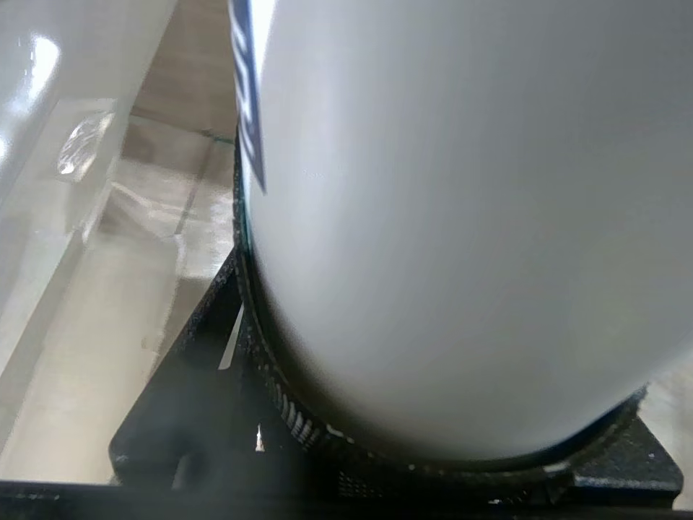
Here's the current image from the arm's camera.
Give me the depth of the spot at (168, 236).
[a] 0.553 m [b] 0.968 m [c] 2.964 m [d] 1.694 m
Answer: [a]
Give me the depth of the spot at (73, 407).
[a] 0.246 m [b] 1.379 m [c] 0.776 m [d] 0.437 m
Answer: [d]
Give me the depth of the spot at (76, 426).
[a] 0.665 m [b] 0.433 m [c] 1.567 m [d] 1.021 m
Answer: [b]
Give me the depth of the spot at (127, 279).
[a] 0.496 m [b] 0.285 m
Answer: [a]
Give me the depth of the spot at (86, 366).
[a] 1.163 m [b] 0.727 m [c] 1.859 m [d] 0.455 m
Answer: [d]
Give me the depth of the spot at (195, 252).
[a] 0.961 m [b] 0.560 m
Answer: [b]
